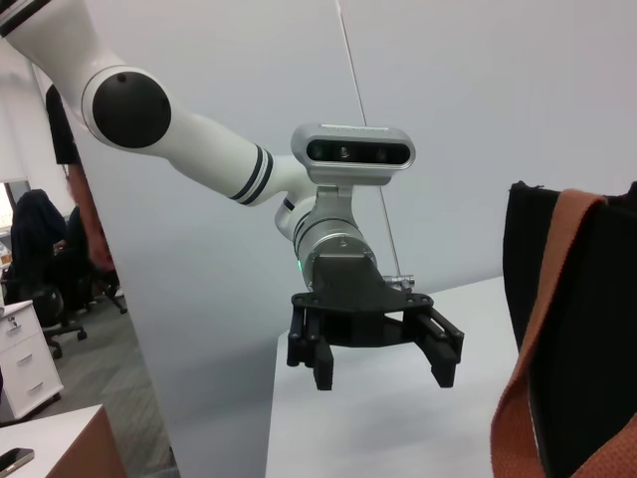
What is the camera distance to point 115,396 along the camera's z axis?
9.694 ft

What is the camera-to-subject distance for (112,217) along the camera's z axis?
83.8 cm

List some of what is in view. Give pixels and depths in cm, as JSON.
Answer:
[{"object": "bag", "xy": [587, 299], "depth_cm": 27.2}]

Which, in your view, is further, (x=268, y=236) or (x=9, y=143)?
(x=9, y=143)

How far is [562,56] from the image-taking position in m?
0.841

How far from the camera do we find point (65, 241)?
13.818 feet

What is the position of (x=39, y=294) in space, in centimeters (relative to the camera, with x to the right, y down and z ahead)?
(-187.9, 35.2, 399.9)

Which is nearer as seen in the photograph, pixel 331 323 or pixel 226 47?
pixel 331 323

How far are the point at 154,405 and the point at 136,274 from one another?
2046 millimetres

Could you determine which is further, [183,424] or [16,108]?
[16,108]

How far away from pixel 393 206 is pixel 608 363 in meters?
0.615

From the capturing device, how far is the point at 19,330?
3.143 m

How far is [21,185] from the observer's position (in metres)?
5.081

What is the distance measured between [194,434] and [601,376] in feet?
2.438

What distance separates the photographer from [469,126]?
852 millimetres

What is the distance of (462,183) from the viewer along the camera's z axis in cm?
86.5

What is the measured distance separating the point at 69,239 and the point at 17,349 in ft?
4.147

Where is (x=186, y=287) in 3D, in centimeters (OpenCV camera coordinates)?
(-19.8, 6.6, 85.9)
